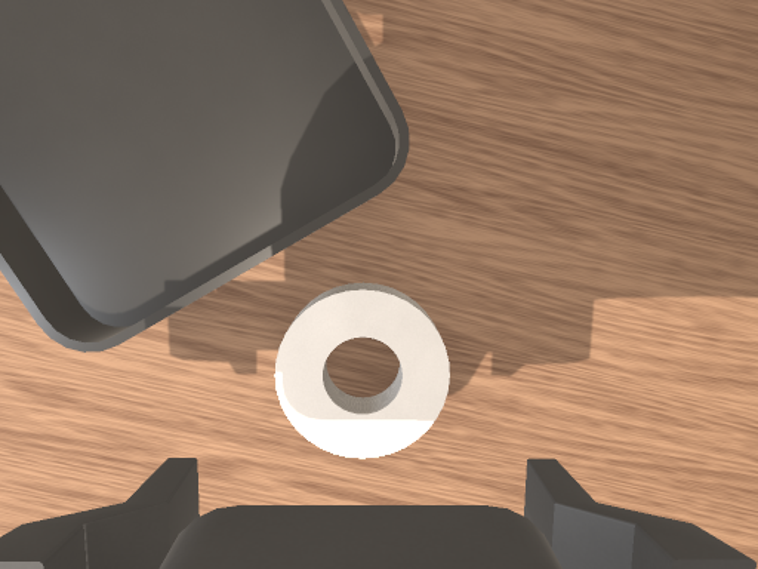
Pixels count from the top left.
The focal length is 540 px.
Q1. What tool-frame translation puts the tip on the tray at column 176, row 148, in centimeters?
A1. 7.5 centimetres to the left, then 10.2 centimetres up, then 8.5 centimetres forward

Q2. What tool-frame translation puts the tip on pixel column 478, row 374, in centimeters?
A2. 5.0 centimetres to the right, then 0.6 centimetres up, then 8.8 centimetres forward

Q3. Quick one: fingertip distance to the roll of tape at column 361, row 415, in centimeters?
A3. 7.0 centimetres

Q4. Report the distance pixel column 481, row 491 lies ahead of the fingertips along the gripper's heading. Give it in centimeters.
A4. 8.9 centimetres

Q5. How far do I shift left or right to line up with pixel column 403, row 471, in centimeters?
A5. 1.7 centimetres to the right

Q6. Which way, and how far, should the hand shift sideways to be centered on pixel column 481, row 491, in centimeters?
A6. 5.3 centimetres to the right

Q7. With 4.2 centimetres more along my pointing direction, would I still be short of pixel column 403, row 471?
A7. yep

